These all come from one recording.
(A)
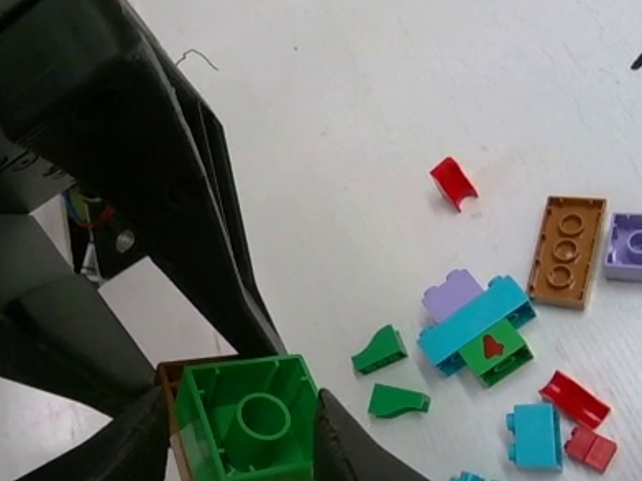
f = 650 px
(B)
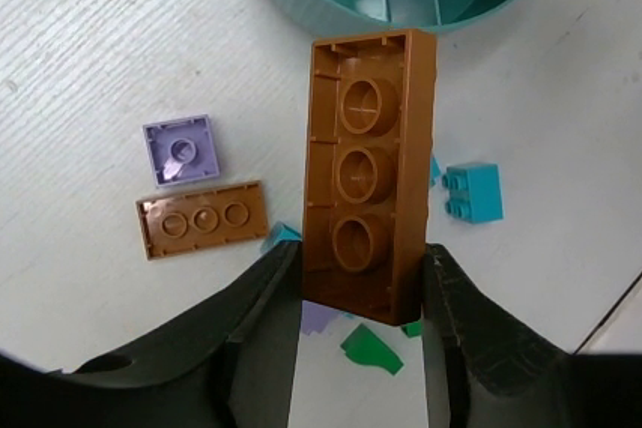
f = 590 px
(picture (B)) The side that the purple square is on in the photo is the left.
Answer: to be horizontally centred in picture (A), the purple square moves left.
